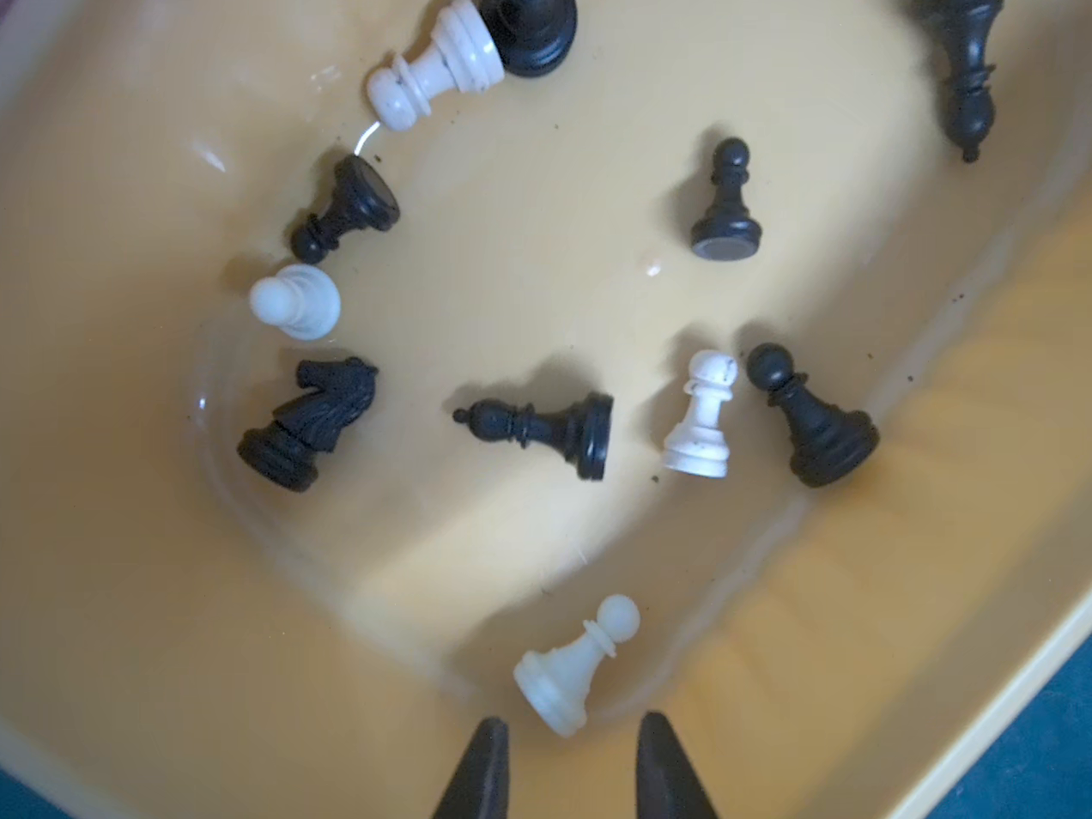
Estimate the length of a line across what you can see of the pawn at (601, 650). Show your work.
Actual span ≈ 3.3 cm
Edge pixels: (533, 706), (640, 620)
Span in pixels = √((640 - 533)² + (706 - 620)²) = 137 px
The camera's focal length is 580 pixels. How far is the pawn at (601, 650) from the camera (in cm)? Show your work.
Depth = focal length × actual span / span in pixels = 580 × 3.3 / 137 = 14.0 cm
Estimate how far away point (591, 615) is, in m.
0.149
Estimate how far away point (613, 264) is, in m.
0.136
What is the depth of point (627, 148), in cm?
13.2
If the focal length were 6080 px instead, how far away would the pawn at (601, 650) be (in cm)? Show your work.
Depth = focal length × actual span / span in pixels = 6080 × 3.3 / 137 = 146.5 cm
